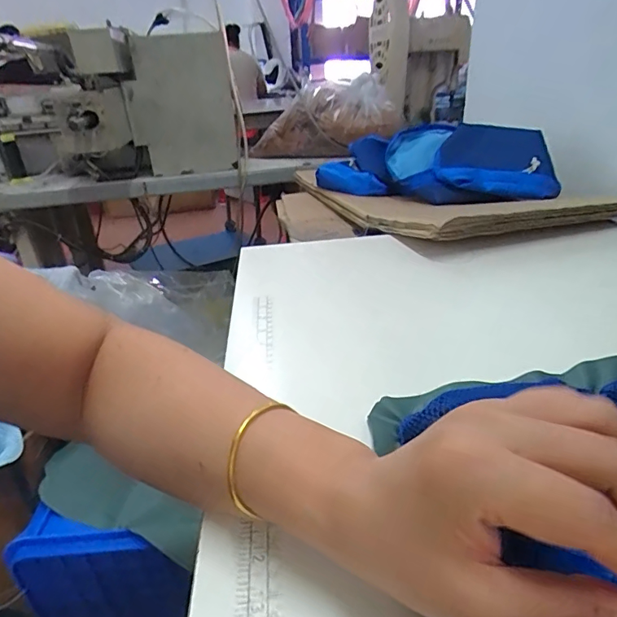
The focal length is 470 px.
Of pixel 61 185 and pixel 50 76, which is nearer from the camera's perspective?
pixel 61 185

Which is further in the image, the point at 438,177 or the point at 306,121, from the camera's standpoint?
the point at 306,121

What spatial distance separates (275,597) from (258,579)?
0.041 feet

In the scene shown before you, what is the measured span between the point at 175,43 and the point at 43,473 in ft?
3.092

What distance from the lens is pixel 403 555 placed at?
0.580ft

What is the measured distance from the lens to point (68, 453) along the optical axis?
66.9 cm

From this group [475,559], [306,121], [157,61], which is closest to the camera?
[475,559]

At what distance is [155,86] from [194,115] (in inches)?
4.13

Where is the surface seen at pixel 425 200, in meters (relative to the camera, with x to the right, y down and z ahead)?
(0.215, -0.199, 0.860)

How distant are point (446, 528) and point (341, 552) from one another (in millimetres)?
57

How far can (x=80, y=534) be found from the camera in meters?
0.571

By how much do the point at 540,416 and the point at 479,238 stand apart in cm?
46.8

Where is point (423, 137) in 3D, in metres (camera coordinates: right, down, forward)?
(0.232, -0.346, 0.941)

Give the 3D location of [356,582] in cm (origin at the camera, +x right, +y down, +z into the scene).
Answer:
(2.3, 13.5, 23.0)

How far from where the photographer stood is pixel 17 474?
2.134ft

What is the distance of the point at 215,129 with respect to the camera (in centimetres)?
117.1

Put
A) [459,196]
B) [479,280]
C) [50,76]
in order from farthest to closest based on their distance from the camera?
1. [50,76]
2. [459,196]
3. [479,280]

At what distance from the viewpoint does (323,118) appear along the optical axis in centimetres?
119.4

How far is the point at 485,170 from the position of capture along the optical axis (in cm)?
79.6

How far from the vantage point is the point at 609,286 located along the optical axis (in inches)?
23.24

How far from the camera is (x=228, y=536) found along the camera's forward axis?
0.847 ft

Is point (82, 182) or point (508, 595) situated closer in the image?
point (508, 595)

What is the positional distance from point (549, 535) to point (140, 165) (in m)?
1.265
